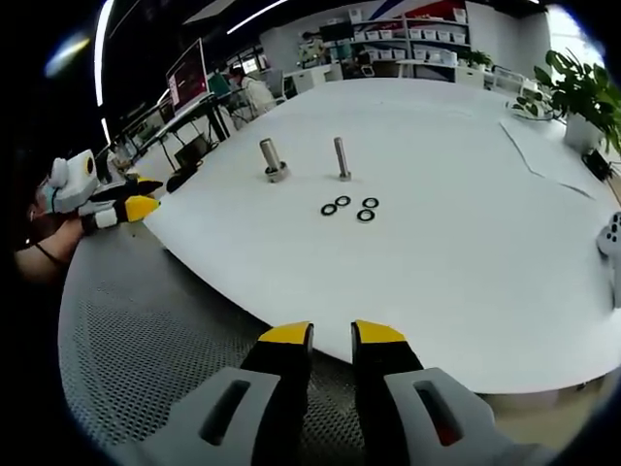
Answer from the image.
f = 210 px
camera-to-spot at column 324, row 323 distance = 6.1 inches
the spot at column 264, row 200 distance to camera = 11.3 inches
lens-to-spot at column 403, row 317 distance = 5.6 inches
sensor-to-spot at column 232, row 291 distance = 7.7 inches
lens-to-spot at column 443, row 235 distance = 7.0 inches
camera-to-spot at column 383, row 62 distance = 128.7 inches
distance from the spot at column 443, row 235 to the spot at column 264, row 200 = 9.3 inches
